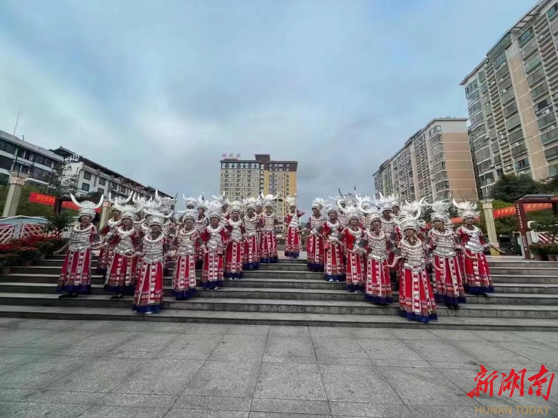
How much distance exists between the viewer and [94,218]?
677cm

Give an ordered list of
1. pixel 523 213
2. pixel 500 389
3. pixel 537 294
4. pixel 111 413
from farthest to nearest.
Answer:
pixel 523 213 > pixel 537 294 > pixel 500 389 > pixel 111 413

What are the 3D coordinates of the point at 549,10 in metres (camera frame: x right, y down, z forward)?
(32.96, -24.24, 28.58)

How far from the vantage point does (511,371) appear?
3.29m

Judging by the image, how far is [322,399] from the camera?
267 cm

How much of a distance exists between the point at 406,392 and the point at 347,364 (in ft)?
2.83

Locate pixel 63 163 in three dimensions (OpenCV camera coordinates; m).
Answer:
(-36.93, -7.87, 40.16)

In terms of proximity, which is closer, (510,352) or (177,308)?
(510,352)

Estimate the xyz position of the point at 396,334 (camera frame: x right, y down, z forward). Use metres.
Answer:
(2.38, 2.55, 4.78)

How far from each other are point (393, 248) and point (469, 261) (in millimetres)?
2460

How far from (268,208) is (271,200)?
1.92ft

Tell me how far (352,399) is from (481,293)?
5.79m

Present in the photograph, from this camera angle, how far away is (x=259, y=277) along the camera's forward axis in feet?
24.8

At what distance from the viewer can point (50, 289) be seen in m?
6.63

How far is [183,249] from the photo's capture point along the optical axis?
19.7 ft

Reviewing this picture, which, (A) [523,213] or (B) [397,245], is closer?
(B) [397,245]

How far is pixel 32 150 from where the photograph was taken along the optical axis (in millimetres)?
40219

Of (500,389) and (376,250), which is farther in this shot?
(376,250)

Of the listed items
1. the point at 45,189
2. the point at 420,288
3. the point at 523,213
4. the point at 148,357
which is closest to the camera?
the point at 148,357

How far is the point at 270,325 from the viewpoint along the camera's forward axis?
525 cm

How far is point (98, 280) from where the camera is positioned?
7.22m

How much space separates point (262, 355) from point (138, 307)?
11.2 ft

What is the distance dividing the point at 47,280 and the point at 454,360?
10.4 m
